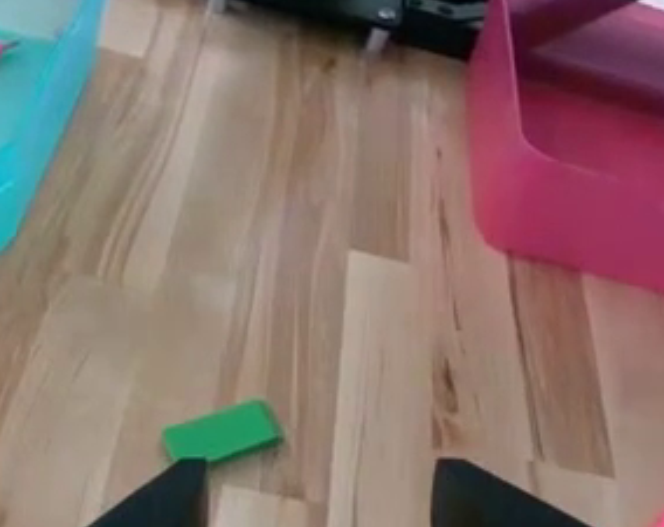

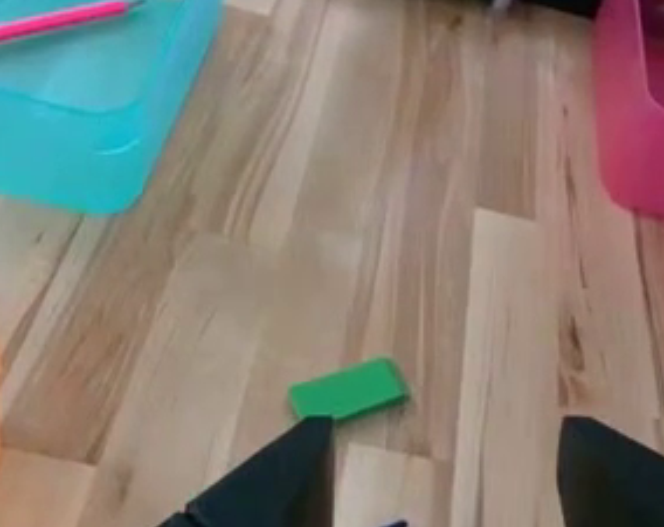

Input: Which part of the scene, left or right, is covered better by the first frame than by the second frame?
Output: Right.
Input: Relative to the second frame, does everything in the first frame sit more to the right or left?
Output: Left.
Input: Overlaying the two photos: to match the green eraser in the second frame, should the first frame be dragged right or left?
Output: Right.
